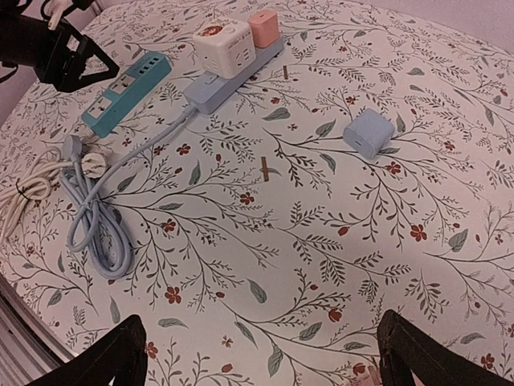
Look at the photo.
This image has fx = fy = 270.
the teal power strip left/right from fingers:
left 7.2 inches
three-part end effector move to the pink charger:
right 0.3 inches / up 6.1 inches / forward 12.4 inches
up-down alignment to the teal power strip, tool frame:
up 3.1 inches
